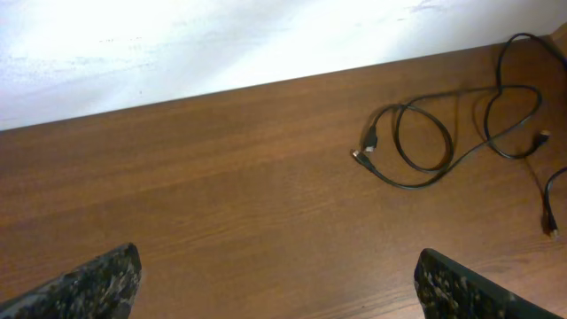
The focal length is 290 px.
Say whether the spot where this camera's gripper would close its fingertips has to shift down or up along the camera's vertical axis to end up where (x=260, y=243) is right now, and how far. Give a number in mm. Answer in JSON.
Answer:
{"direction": "down", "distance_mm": 90}

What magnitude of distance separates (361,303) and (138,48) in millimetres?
466

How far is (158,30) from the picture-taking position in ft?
1.164

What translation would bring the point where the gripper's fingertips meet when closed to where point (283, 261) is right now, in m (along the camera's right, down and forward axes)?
(0.001, 0.115, 0.326)

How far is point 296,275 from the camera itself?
41.7cm

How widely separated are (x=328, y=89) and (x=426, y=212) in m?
0.278

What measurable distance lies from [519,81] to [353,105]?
15.53 inches

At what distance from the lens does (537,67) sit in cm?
63.9

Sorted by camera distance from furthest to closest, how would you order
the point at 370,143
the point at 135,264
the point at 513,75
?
the point at 513,75, the point at 370,143, the point at 135,264

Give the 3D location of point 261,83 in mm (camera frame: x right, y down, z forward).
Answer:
(-41, -140, 527)

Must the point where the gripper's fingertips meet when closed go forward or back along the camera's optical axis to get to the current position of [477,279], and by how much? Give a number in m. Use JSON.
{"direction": "back", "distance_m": 0.024}

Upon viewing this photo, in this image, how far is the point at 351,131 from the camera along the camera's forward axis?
51.7 cm

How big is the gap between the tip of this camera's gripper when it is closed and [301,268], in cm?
35.0

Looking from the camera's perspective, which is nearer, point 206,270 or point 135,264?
point 135,264

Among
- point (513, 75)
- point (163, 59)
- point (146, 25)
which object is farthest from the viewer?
point (513, 75)

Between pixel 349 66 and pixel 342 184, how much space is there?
0.787ft

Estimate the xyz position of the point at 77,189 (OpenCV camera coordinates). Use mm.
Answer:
(-306, 43, 422)

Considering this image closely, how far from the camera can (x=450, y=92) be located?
22.86 inches

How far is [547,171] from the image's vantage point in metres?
0.539

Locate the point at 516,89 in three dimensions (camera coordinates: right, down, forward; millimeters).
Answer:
(495, -150, 607)

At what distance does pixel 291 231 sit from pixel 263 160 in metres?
0.123

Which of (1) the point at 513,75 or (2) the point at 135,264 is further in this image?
(1) the point at 513,75

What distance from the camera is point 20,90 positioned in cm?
37.8

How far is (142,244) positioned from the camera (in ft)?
1.332

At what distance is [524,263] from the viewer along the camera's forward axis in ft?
1.532

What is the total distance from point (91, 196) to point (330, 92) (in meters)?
0.431

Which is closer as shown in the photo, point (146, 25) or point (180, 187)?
point (146, 25)
